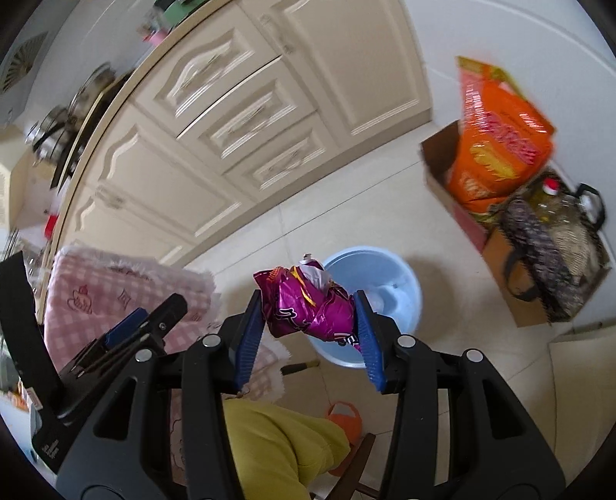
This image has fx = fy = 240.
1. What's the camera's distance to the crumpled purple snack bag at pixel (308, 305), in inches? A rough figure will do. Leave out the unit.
4
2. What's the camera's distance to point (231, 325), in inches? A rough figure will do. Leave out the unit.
4
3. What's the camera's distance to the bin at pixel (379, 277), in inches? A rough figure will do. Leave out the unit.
24
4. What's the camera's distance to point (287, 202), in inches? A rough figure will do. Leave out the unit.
40
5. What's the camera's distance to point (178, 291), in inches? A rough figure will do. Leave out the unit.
15
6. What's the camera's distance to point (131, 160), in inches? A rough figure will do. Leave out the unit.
24
